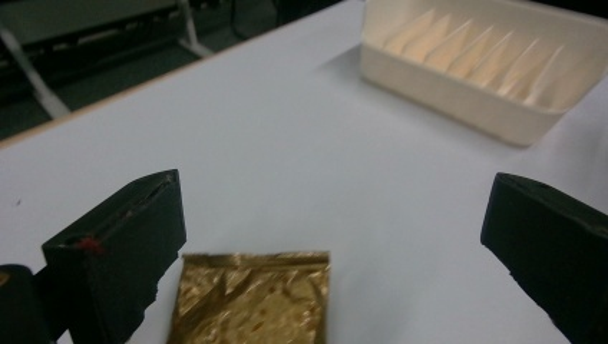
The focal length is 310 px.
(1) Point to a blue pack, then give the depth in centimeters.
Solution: I don't see the blue pack anywhere in the frame.
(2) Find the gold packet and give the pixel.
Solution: (251, 297)
